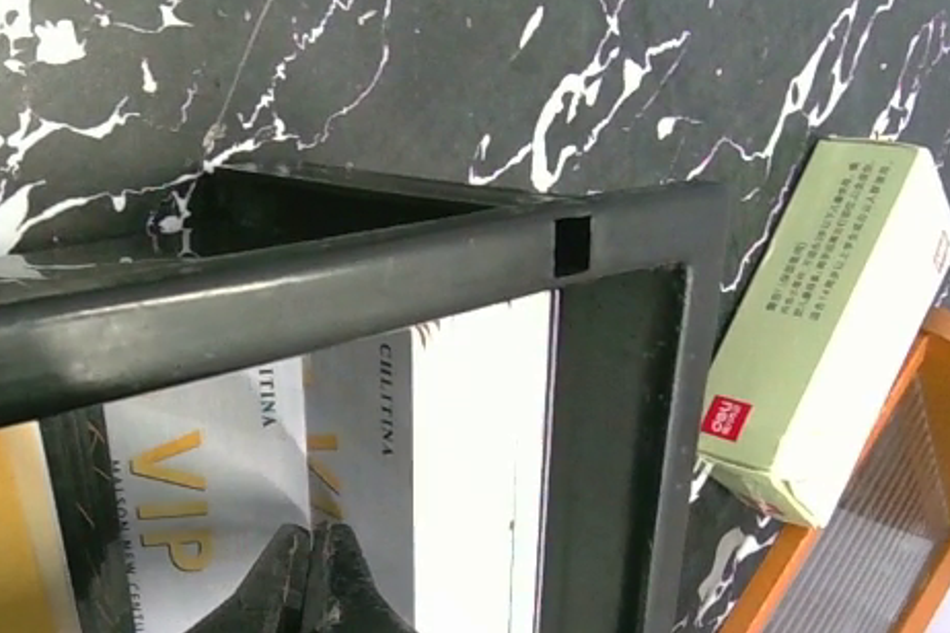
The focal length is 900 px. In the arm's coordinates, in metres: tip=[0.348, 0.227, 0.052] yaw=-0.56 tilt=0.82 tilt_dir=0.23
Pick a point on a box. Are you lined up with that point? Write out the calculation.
Box: at (860, 251)
Spot straight below the gripper: (200, 475)
Offset right in the image ≈ 0.209 m
Offset up in the image ≈ 0.032 m
Image right, in the arm's axes = (cos(yaw), sin(yaw)) = (cos(-0.56), sin(-0.56)) = (0.847, -0.531)
Image up, in the arm's axes = (-sin(yaw), cos(yaw)) = (0.531, 0.847)
Move = offset right · image right + offset up · image up = 0.209 · (0.847, -0.531) + 0.032 · (0.531, 0.847) = (0.194, -0.084) m
Target = tip + move = (0.348, 0.227) + (0.194, -0.084) = (0.542, 0.143) m
Length of the move = √(0.194² + (-0.084)²) = 0.211 m
Lined up (within 0.02 m)? 0.211 ≥ 0.02, so no
